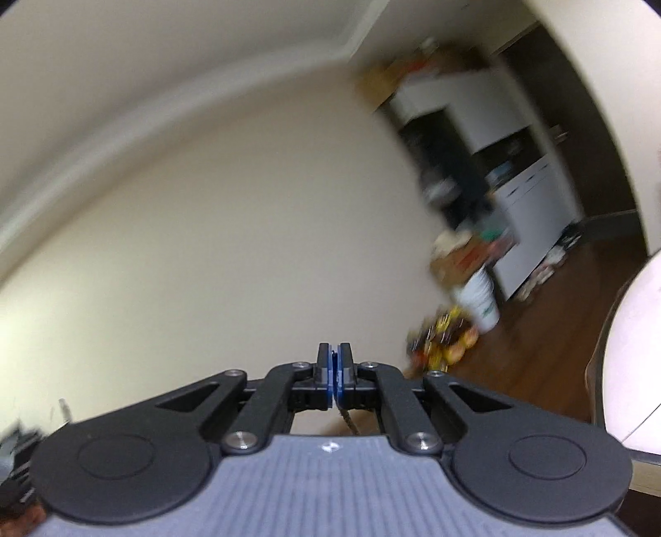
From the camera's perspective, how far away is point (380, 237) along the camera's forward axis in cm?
213.3

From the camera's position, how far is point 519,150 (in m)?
2.42

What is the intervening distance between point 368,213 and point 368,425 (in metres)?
1.48

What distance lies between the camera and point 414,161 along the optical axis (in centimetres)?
217.5

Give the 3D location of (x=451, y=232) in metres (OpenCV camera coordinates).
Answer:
(0.944, -0.397, 2.294)

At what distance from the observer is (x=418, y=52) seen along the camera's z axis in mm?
1964

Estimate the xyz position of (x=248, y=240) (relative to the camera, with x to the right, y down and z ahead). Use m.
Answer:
(-0.538, -0.264, 1.889)

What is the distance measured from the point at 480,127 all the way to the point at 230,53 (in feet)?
6.29

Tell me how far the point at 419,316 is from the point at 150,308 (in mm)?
1894

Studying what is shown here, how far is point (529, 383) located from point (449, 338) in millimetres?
686

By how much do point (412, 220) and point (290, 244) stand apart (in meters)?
0.93

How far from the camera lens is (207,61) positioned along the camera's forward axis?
132.2cm

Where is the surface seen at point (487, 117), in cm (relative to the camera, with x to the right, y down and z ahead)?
(130.0, -138.6, 206.1)

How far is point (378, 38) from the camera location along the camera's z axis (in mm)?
1645

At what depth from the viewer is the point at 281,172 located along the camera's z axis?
193.7 cm

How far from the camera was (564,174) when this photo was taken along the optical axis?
228.7 centimetres

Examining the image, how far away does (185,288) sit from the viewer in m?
1.78

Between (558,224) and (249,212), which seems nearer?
(249,212)

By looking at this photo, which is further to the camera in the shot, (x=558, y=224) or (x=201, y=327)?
(x=558, y=224)

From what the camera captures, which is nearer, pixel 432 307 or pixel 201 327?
pixel 201 327

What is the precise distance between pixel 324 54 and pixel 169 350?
88.62 inches
